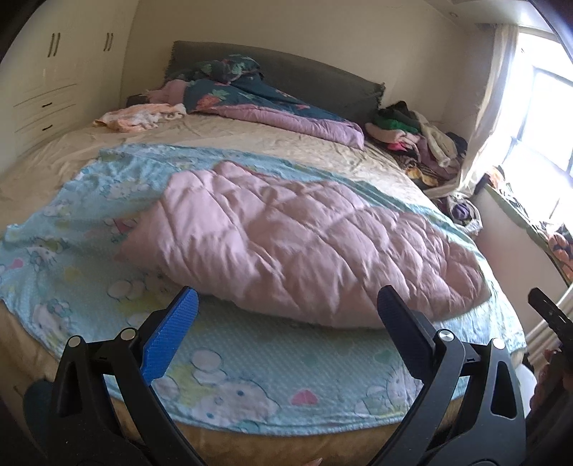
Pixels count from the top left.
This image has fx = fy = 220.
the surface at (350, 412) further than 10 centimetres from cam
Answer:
Yep
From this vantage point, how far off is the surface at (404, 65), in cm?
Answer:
About 174.3 centimetres from the camera.
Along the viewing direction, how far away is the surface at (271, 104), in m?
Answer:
It's about 1.251 metres away.
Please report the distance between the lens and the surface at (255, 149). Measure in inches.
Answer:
About 31.4 inches.
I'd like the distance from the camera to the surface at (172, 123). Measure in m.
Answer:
That's 0.911 metres.
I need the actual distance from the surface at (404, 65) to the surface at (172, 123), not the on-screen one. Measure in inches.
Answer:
That's roughly 98.0 inches.
